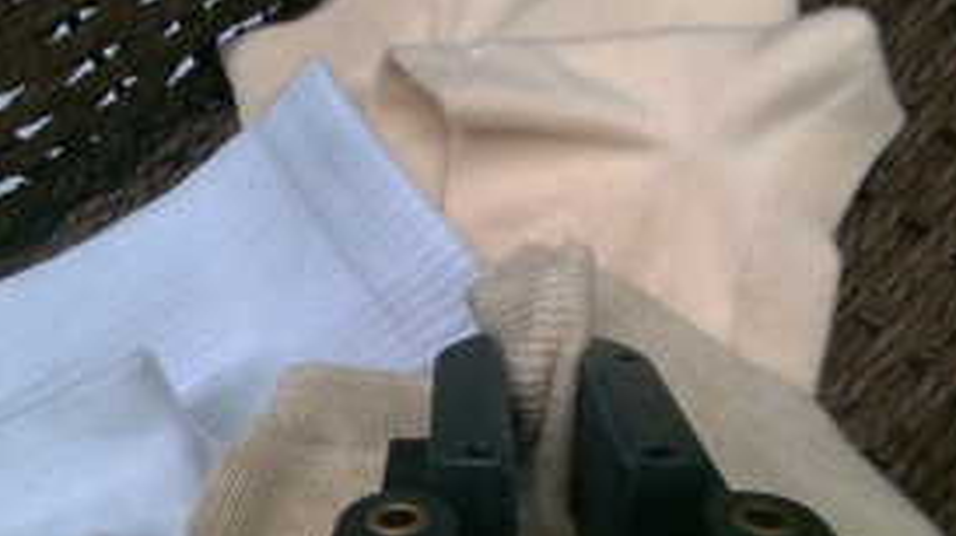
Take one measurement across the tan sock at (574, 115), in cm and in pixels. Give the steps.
Actual span ≈ 9.1 cm
Opposite edges: (390, 55), (845, 204)
Span in pixels = √((845 - 390)² + (204 - 55)²) = 479 px
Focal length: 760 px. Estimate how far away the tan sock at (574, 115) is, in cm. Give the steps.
Depth = focal length × actual span / span in pixels = 760 × 9.1 / 479 = 14.4 cm
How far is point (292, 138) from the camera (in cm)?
15.2
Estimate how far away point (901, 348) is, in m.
0.148
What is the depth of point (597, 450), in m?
0.087
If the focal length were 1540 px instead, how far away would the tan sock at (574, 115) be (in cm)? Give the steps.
Depth = focal length × actual span / span in pixels = 1540 × 9.1 / 479 = 29.3 cm
